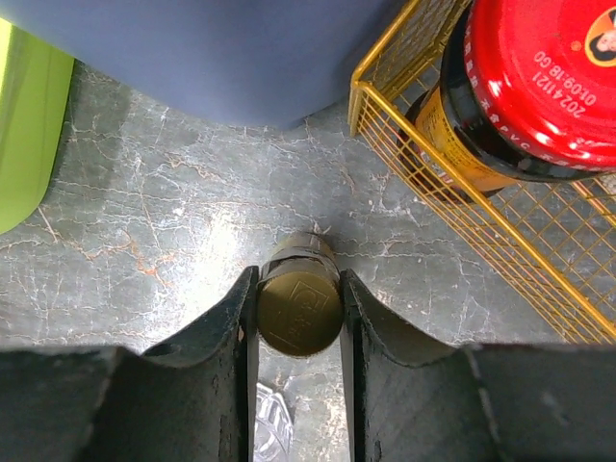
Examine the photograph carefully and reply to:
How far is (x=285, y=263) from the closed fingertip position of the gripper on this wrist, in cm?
2.5

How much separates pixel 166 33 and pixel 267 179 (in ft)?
0.552

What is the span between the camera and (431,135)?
0.153m

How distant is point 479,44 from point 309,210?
18.6 cm

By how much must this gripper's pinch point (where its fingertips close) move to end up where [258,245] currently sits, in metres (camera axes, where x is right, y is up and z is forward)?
(-0.033, 0.008, 0.125)

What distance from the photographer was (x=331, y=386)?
272 mm

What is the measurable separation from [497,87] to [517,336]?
0.224 m

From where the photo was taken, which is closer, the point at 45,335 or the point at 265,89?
the point at 265,89

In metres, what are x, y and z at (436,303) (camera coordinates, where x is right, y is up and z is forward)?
(0.092, -0.051, 0.264)

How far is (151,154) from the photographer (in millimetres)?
280

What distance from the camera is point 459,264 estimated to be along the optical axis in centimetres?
26.2

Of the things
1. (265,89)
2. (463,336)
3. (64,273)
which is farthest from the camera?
(64,273)

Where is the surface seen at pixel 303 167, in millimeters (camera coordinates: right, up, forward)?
(-2, 46, 270)

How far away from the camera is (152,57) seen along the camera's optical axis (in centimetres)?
12.8

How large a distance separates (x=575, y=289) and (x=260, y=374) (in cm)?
20.8

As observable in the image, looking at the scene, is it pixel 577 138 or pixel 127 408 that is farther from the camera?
pixel 577 138

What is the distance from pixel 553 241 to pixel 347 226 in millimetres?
141

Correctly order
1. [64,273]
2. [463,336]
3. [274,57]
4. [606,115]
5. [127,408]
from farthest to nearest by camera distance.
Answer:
[64,273] > [463,336] > [274,57] > [606,115] > [127,408]

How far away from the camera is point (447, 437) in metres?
0.046

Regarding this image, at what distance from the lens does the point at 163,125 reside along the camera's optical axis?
10.99 inches

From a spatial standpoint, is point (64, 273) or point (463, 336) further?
point (64, 273)

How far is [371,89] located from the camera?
14.8 centimetres

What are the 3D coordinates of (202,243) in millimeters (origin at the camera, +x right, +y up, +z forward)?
(-77, -8, 278)

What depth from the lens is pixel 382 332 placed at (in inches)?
3.35

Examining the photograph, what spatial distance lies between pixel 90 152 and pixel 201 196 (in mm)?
94

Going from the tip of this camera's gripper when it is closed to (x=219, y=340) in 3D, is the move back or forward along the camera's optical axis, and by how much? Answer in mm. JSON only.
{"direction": "back", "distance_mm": 68}

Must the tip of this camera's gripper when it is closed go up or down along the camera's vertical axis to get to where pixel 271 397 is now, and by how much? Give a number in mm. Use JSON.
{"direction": "down", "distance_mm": 104}
